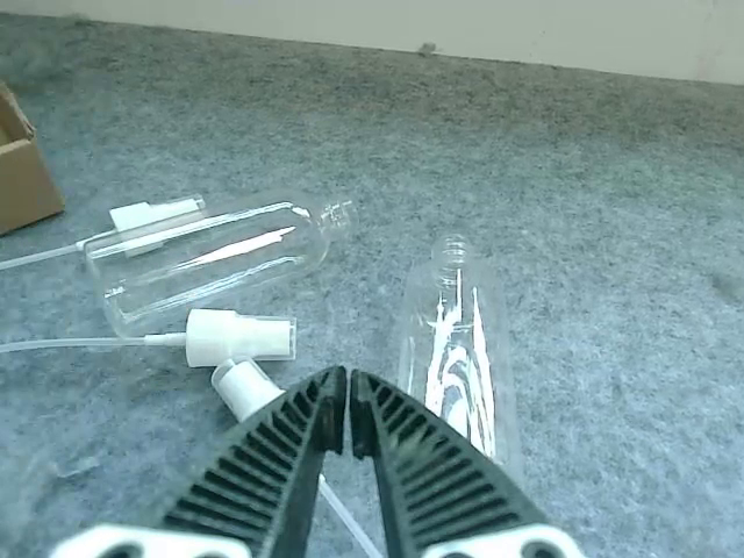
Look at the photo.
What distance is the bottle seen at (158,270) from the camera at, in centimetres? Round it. 24 centimetres
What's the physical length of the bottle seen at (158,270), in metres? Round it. 0.13 metres
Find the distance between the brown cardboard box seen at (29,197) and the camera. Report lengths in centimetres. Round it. 25 centimetres
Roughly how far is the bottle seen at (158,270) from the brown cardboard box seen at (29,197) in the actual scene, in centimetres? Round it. 7 centimetres
